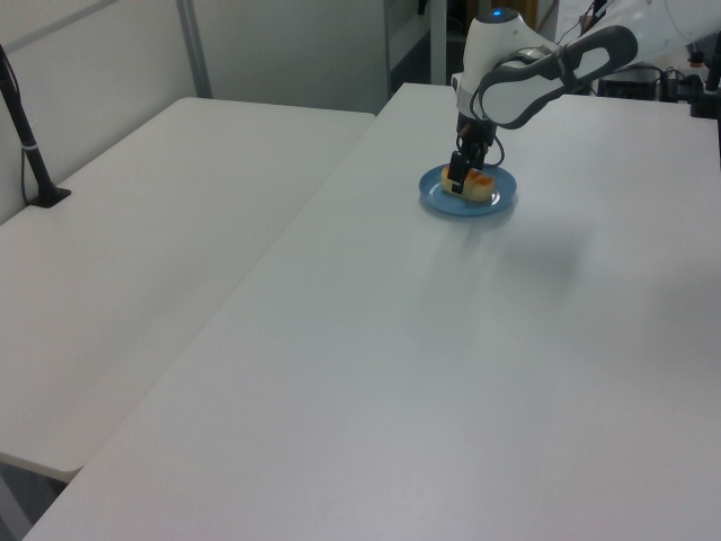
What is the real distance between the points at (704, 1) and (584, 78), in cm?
17.7
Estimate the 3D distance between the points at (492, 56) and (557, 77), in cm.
16.0
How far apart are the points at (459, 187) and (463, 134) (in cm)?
10.8
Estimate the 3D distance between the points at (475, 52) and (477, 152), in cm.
21.0
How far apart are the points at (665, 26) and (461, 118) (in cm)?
40.5
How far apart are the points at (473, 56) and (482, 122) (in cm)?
13.1
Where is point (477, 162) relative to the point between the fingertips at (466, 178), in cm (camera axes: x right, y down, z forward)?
2.3, -3.4, 1.7
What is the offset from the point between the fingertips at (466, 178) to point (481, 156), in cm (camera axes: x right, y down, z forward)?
3.0, -4.5, 0.1
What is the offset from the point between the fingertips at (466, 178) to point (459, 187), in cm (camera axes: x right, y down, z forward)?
-2.3, 2.4, -5.0
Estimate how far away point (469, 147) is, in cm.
128.1
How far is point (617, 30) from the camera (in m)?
0.945
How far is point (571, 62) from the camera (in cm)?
99.2
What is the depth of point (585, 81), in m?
1.000
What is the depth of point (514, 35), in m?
1.115
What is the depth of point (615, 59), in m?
0.962
